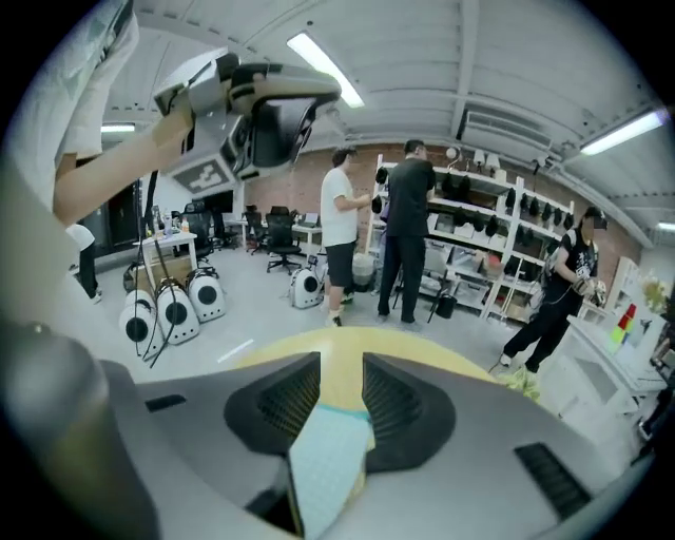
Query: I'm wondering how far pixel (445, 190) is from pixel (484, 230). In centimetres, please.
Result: 76.4 centimetres.
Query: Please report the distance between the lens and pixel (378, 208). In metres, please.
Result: 2.249 metres.
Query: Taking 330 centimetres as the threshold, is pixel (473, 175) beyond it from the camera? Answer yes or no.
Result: No.
